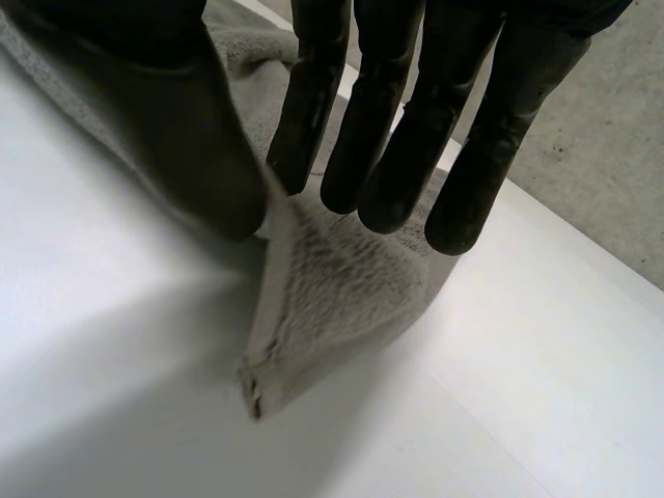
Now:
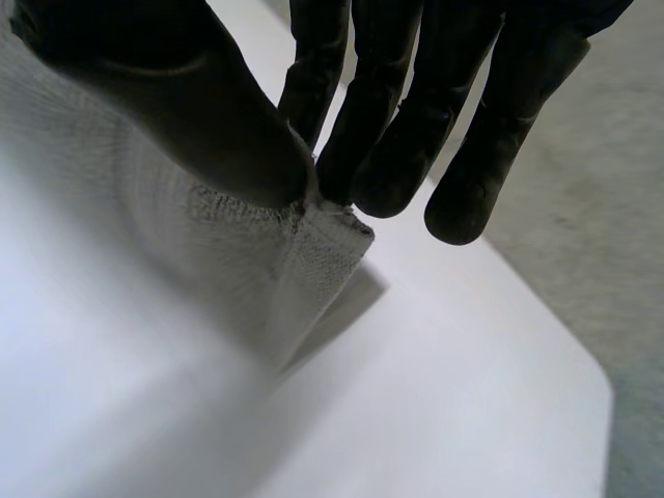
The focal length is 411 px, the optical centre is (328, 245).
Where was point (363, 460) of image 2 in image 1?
out of view
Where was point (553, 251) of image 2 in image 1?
out of view
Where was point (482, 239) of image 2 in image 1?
[609, 253]
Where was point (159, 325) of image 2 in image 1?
[401, 342]
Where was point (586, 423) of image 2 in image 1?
out of view
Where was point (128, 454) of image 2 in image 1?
out of view
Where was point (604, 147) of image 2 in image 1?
out of view
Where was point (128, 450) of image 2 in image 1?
out of view
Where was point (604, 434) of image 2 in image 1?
out of view
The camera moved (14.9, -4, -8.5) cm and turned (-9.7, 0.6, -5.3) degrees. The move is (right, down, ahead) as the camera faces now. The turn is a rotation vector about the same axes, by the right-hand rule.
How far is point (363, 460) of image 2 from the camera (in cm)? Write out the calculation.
Same point in image 1: out of view, so can't triangulate
Depth ≈ 30.8 cm
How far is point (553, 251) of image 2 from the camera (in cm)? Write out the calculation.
Same point in image 1: out of view, so can't triangulate
Depth ≈ 62.4 cm
